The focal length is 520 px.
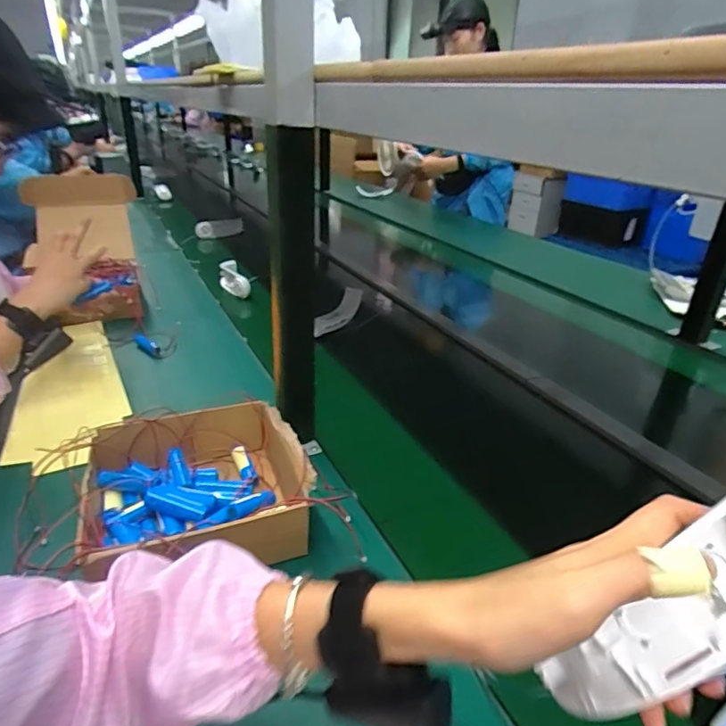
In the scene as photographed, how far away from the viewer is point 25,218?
160.1 cm

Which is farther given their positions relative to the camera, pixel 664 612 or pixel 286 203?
pixel 286 203

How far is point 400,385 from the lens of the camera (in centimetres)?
118.9

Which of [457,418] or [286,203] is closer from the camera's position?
[286,203]

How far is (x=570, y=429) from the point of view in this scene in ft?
3.794

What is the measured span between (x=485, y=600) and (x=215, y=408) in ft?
1.557

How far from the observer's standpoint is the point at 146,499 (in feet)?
1.789

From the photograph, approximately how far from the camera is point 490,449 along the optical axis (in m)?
1.234

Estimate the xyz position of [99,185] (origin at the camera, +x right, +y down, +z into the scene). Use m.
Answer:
(-0.629, -0.423, 1.238)

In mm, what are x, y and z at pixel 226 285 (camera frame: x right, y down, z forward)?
(-329, -187, 1253)

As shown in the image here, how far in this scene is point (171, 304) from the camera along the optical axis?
1.146 meters

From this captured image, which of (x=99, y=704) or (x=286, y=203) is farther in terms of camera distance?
(x=286, y=203)

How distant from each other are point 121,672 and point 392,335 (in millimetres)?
907

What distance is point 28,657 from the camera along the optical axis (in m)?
0.263

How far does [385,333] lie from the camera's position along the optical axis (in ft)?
3.728

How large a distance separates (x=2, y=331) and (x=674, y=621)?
840 millimetres

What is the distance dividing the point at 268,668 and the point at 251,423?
38.1cm

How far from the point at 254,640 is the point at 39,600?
0.411 ft

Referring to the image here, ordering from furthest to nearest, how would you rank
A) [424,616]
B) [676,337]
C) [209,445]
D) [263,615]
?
1. [676,337]
2. [209,445]
3. [263,615]
4. [424,616]

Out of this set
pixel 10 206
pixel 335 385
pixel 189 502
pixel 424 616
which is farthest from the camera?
pixel 10 206

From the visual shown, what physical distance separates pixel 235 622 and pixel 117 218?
48.48 inches

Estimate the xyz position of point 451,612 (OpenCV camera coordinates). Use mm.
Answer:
(43, 120, 249)

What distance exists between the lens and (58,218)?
1258mm
